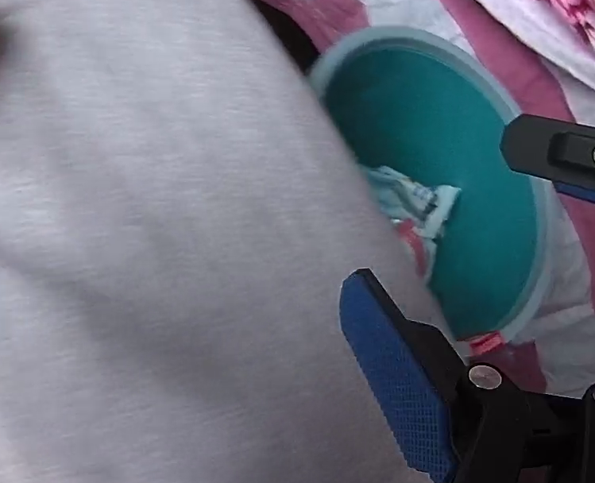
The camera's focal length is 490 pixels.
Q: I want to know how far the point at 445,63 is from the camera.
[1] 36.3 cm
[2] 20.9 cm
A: 1
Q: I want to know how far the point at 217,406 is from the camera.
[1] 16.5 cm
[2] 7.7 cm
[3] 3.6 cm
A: 1
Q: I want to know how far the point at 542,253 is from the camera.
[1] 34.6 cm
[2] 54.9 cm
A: 1
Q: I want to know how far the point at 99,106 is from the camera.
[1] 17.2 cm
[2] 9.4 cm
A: 1
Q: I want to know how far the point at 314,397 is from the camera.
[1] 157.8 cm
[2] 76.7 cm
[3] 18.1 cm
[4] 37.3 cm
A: 3
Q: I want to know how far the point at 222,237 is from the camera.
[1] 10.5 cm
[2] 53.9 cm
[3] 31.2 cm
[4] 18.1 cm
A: 4
